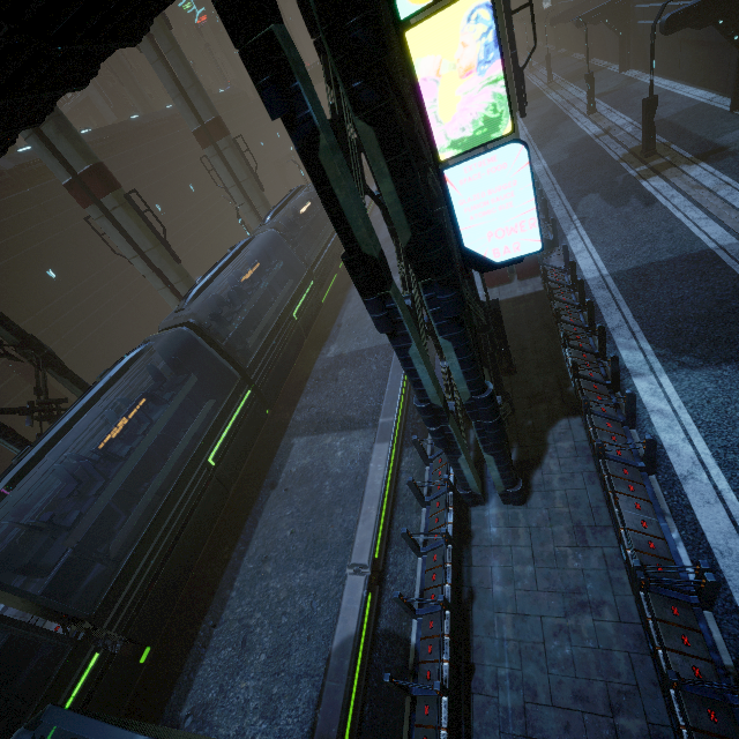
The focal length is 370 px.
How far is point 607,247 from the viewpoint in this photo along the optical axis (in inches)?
551

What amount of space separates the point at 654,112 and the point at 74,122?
6122 centimetres

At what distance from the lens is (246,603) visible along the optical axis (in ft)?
34.8

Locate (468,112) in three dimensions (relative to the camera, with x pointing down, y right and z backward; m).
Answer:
(-2.61, 1.00, -3.75)

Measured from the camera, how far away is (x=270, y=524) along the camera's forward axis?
486 inches

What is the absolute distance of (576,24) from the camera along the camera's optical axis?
29016 mm

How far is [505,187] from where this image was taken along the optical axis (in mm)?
4152

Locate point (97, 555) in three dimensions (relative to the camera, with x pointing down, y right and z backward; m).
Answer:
(4.74, -6.91, -9.38)

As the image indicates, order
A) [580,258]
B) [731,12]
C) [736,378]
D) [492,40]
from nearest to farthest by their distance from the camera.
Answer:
1. [492,40]
2. [736,378]
3. [580,258]
4. [731,12]

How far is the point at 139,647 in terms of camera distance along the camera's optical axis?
401 inches

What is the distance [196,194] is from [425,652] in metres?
43.2

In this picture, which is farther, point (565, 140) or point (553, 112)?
point (553, 112)

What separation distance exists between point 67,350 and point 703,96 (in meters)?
41.3

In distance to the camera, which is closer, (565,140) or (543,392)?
(543,392)

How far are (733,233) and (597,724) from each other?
14.2m

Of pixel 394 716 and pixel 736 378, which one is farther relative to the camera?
pixel 736 378

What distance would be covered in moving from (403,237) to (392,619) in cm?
843

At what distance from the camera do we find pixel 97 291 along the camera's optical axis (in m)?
27.1

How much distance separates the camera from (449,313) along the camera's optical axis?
206 inches

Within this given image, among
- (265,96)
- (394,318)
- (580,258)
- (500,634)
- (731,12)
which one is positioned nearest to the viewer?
(265,96)

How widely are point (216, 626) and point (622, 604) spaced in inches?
399

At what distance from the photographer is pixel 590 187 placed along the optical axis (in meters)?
18.1

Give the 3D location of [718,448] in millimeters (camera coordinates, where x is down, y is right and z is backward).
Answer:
(1619, 7149, -7562)
